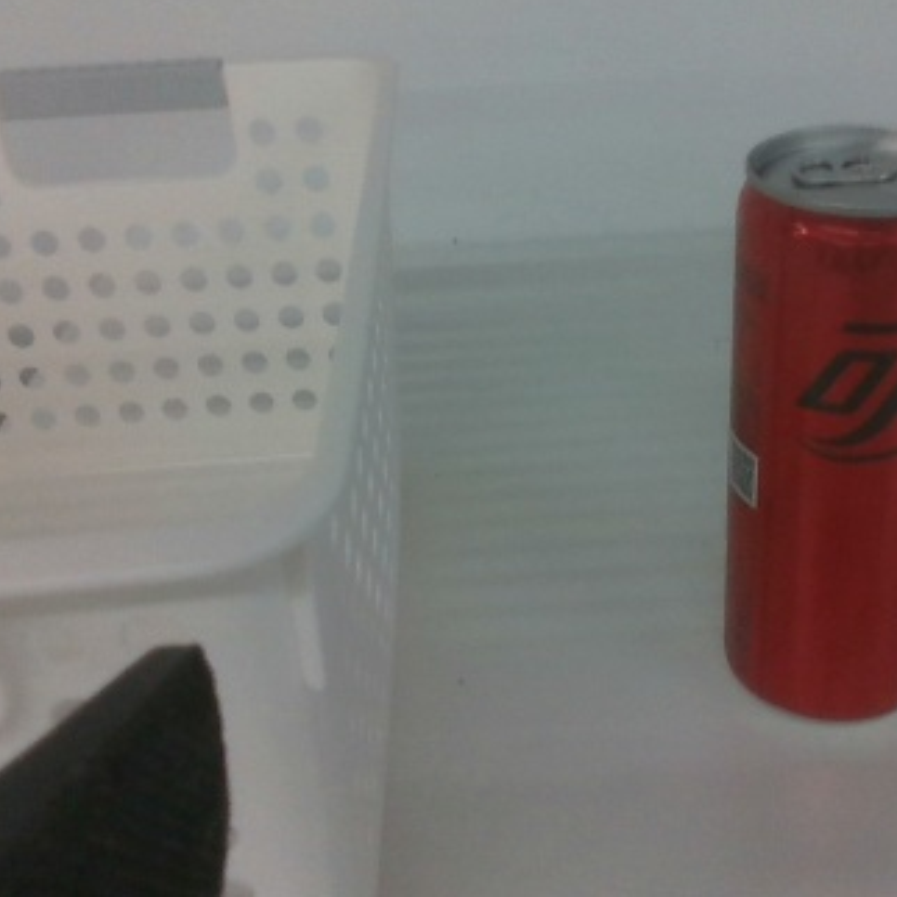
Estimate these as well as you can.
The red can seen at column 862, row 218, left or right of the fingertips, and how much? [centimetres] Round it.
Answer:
Right 6 cm
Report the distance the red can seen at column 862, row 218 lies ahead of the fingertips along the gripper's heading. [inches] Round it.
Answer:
Approx. 6 in
